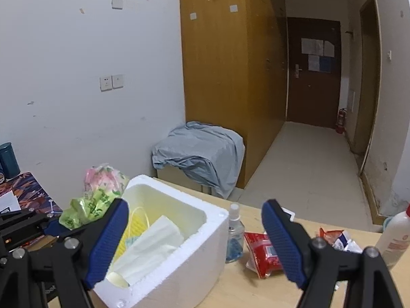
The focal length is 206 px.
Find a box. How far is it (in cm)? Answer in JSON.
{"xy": [167, 287], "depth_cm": 16.5}
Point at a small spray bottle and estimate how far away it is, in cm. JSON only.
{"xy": [234, 234], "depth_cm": 31.4}
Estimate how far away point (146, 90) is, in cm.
138.8
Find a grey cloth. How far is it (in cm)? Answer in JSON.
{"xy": [201, 153], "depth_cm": 137.5}
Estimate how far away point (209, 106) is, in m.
1.71
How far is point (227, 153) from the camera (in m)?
1.48
